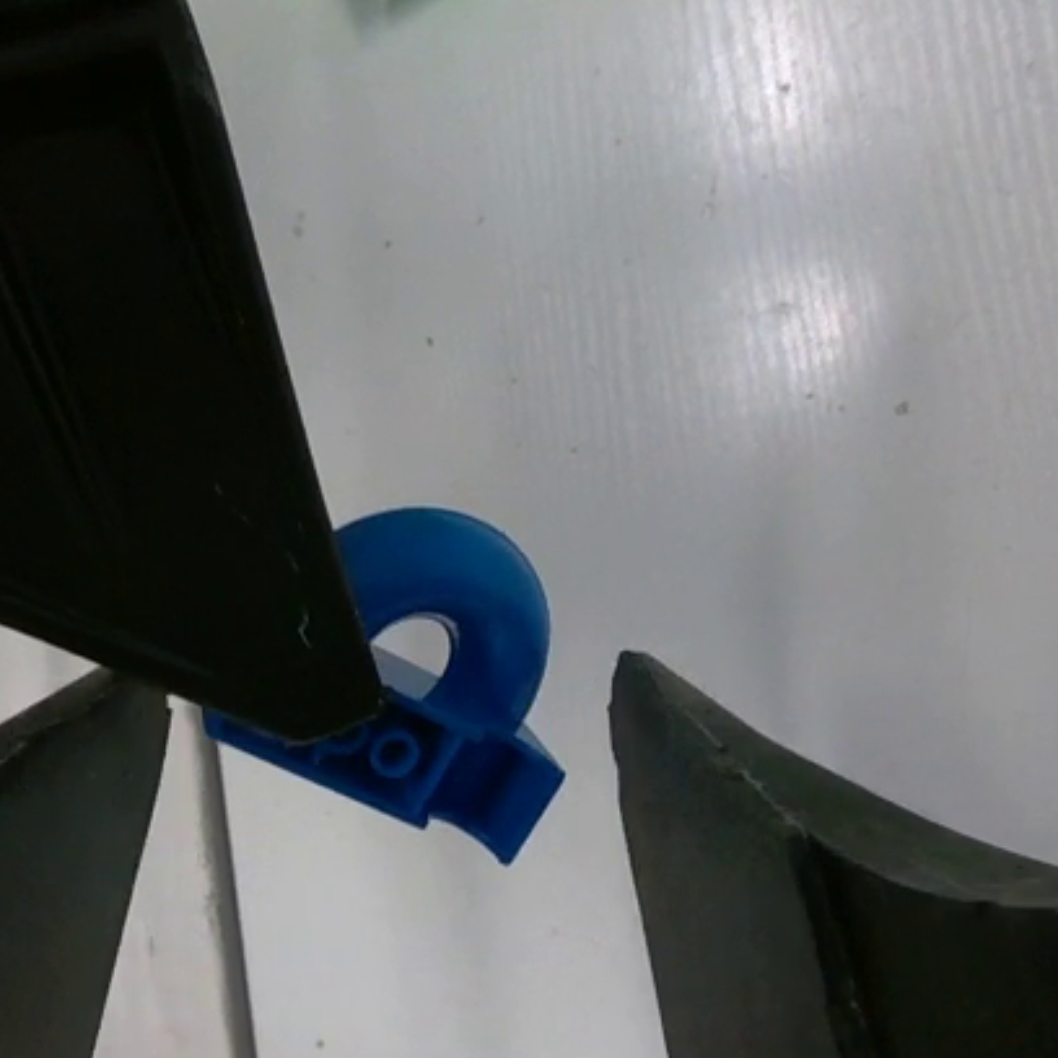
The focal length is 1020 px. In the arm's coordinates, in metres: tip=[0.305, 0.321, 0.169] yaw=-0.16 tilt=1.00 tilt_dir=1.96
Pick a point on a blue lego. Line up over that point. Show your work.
Blue lego: at (442, 683)
Going straight down, the gripper lands at: (781, 584)
Gap right in the picture ≈ 0.016 m, after correcting for the viewing angle (in raw pixels, the point is left of the landing spot)
Gap up in the picture ≈ 0.002 m
Picture right, in the arm's axes = (cos(yaw), sin(yaw)) = (cos(-0.16), sin(-0.16)) = (0.987, -0.159)
Picture up, in the arm's axes = (-sin(yaw), cos(yaw)) = (0.159, 0.987)
Move = gap right × picture right + gap up × picture up = 0.016 × (0.987, -0.159) + 0.002 × (0.159, 0.987) = (0.016, -0.001) m
Goal = tip + move = (0.305, 0.321) + (0.016, -0.001) = (0.321, 0.320) m
Distance to move = √(0.016² + (-0.001)²) = 0.016 m
Already lined up (within 0.02 m)? 0.016 < 0.02, so yes
